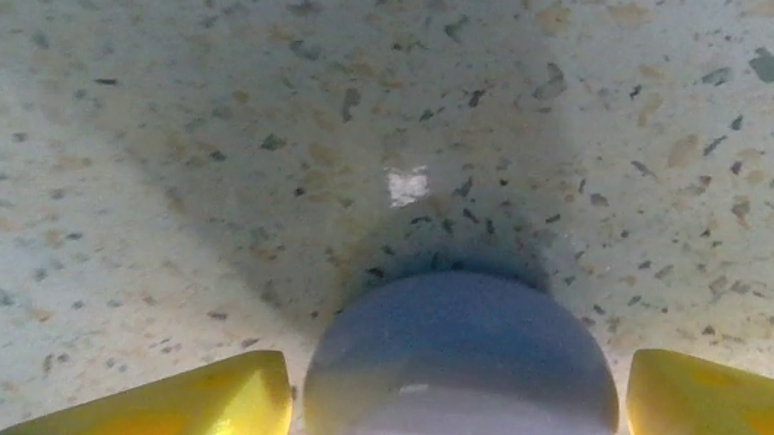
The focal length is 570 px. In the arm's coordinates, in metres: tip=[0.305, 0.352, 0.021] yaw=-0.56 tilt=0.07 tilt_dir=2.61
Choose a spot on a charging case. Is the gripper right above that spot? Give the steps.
Charging case: at (461, 402)
Going straight down, the gripper lands at: (457, 378)
Gap right in the picture ≈ 0.002 m
Gap up in the picture ≈ 0.010 m (measured parallel to the ground, though from here the point appears below the landing spot)
Picture right, in the arm's axes = (cos(yaw), sin(yaw)) = (cos(-0.56), sin(-0.56)) = (0.847, -0.531)
Picture up, in the arm's axes = (-sin(yaw), cos(yaw)) = (0.531, 0.847)
Move = gap right × picture right + gap up × picture up = 0.002 × (0.847, -0.531) + 0.010 × (0.531, 0.847) = (0.007, 0.007) m
Target = tip + move = (0.305, 0.352) + (0.007, 0.007) = (0.312, 0.359) m
Distance to move = √(0.007² + 0.007²) = 0.010 m
Lined up (within 0.02 m)? 0.010 < 0.02, so yes
